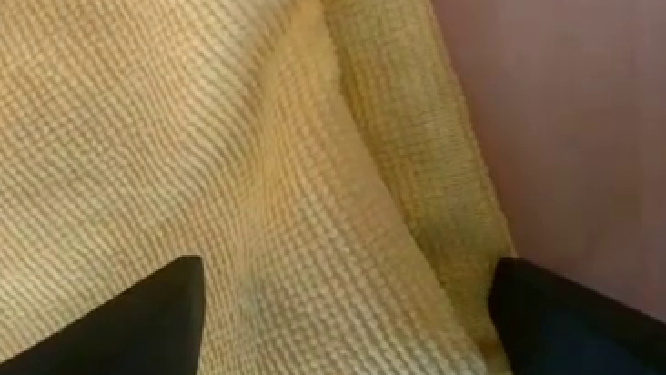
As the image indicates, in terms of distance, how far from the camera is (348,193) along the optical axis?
0.099 metres

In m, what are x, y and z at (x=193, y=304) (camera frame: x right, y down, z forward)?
(-0.025, 0.021, 0.102)

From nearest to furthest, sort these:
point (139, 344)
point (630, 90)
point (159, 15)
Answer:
1. point (139, 344)
2. point (630, 90)
3. point (159, 15)

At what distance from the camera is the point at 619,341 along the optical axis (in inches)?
3.01

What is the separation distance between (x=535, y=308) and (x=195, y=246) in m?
0.064

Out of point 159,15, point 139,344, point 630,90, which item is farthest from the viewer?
point 159,15

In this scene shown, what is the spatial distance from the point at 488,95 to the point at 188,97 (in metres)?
0.056

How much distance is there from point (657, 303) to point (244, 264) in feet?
0.226

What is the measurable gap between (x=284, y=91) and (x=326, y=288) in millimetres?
35

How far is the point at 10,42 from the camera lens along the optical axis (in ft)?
0.402

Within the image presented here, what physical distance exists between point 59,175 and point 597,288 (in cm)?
10.6

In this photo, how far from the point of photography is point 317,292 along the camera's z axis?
9.9cm

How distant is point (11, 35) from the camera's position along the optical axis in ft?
0.401

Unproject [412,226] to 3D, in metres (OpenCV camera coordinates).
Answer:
(0.014, 0.007, 0.108)

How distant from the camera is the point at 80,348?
68 mm

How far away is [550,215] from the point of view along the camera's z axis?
9.9 centimetres

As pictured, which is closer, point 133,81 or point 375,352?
point 375,352

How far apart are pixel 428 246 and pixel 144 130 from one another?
61 millimetres

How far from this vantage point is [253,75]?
0.108m

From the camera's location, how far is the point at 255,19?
4.18 inches

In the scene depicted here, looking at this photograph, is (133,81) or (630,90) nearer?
(630,90)

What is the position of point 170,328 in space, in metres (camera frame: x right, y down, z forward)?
(-0.024, 0.021, 0.086)

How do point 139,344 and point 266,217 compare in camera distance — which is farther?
point 266,217
